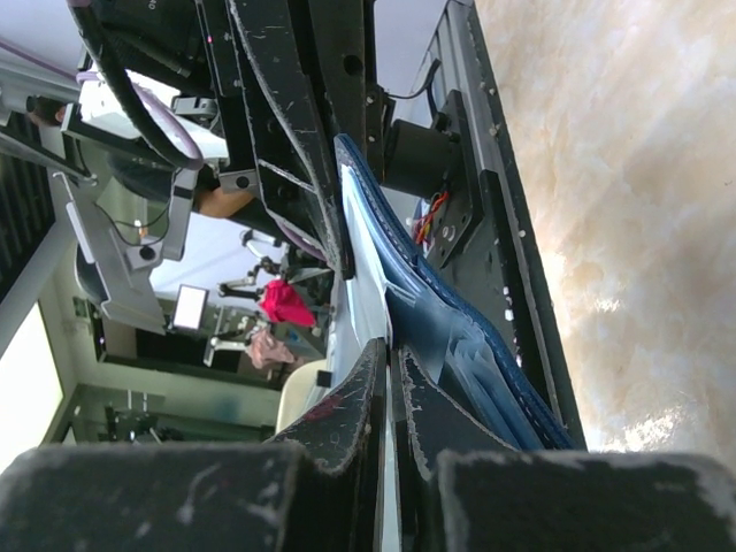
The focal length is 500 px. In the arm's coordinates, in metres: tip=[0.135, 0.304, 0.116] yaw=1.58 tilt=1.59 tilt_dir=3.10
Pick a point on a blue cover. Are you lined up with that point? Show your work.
Blue cover: pixel (470, 346)
Where the gripper would land, going straight down: (674, 412)
Error right in the picture ≈ 0.027 m, after correcting for the viewing angle (in raw pixels, the point is left of the landing spot)
Error up in the picture ≈ -0.014 m, after correcting for the viewing angle (in raw pixels, the point is above the landing spot)
Picture right, in the arm's axes = (cos(yaw), sin(yaw)) = (cos(1.58), sin(1.58)) = (-0.009, 1.000)
Picture up, in the arm's axes = (-sin(yaw), cos(yaw)) = (-1.000, -0.009)
Move = error right × picture right + error up × picture up = 0.027 × (-0.009, 1.000) + (-0.014) × (-1.000, -0.009) = (0.014, 0.027) m
Target = tip + move = (0.135, 0.304) + (0.014, 0.027) = (0.149, 0.331) m
Length of the move = √(0.014² + 0.027²) = 0.030 m
Lined up (within 0.02 m)? 0.030 ≥ 0.02, so no
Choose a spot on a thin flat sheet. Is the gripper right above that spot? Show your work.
Thin flat sheet: pixel (360, 242)
Where the gripper would land, going straight down: (674, 412)
Error right in the picture ≈ 0.016 m, after correcting for the viewing angle (in raw pixels, the point is left of the landing spot)
Error up in the picture ≈ 0.024 m
Picture right, in the arm's axes = (cos(yaw), sin(yaw)) = (cos(1.58), sin(1.58)) = (-0.009, 1.000)
Picture up, in the arm's axes = (-sin(yaw), cos(yaw)) = (-1.000, -0.009)
Move = error right × picture right + error up × picture up = 0.016 × (-0.009, 1.000) + 0.024 × (-1.000, -0.009) = (-0.024, 0.016) m
Target = tip + move = (0.135, 0.304) + (-0.024, 0.016) = (0.111, 0.320) m
Length of the move = √((-0.024)² + 0.016²) = 0.029 m
Lined up (within 0.02 m)? 0.029 ≥ 0.02, so no
